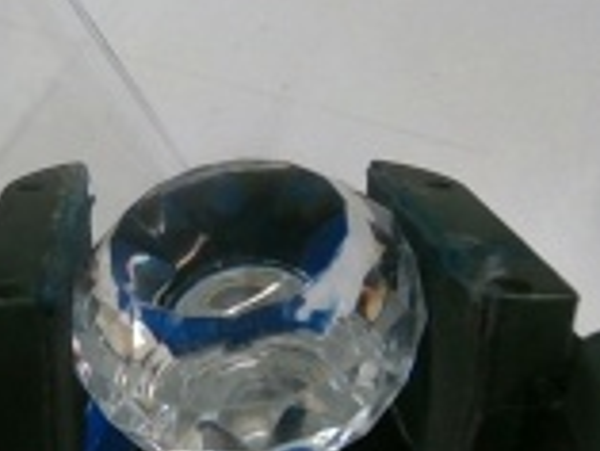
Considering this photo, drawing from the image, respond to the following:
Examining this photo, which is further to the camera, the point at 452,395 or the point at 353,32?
the point at 353,32

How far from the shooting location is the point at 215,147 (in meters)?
0.25

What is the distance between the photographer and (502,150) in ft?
0.82

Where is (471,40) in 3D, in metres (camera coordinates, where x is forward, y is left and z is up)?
(0.274, -0.052, 0.057)

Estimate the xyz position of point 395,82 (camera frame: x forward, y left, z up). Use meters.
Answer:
(0.265, -0.028, 0.043)

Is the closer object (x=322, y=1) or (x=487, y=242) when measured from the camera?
(x=487, y=242)

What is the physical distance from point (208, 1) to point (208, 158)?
0.07m

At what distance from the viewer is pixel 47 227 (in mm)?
93

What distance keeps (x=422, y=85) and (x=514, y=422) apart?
7.41 inches

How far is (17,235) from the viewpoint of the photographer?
0.09 m

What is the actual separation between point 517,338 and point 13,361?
4.9 centimetres

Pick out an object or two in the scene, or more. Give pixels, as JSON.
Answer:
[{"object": "faceted crystal stamp", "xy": [250, 330]}]

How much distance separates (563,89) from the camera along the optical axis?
261 millimetres

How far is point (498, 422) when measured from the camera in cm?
8.7

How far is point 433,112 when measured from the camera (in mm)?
258

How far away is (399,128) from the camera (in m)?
0.26

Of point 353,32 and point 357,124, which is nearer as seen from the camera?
point 357,124
